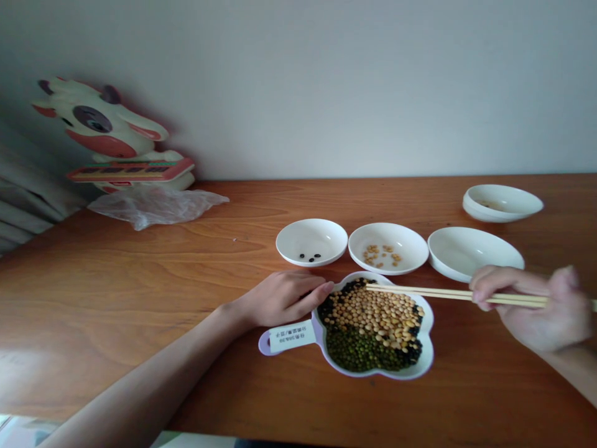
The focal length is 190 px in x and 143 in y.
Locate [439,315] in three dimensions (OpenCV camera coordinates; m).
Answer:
(0.197, 0.170, 0.249)

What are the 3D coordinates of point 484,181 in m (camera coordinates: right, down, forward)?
(0.478, -0.146, 0.449)

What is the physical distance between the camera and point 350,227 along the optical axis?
0.399 metres

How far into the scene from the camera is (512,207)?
1.134ft

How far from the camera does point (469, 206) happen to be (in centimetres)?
34.8

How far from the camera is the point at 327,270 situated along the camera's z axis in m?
0.319

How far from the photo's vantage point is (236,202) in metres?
0.524

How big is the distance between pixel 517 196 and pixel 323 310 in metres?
0.459

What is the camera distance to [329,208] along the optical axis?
0.453 m

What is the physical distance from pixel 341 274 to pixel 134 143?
0.603 metres

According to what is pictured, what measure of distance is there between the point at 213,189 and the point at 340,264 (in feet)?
1.551

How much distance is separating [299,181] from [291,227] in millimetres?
307

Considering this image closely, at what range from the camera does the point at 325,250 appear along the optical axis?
341 millimetres

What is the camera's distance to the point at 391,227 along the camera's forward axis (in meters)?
0.305

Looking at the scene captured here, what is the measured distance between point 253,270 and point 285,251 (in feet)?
0.229

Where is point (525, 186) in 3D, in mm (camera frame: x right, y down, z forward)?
(529, -116, 396)

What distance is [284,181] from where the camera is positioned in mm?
607

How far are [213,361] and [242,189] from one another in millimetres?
489
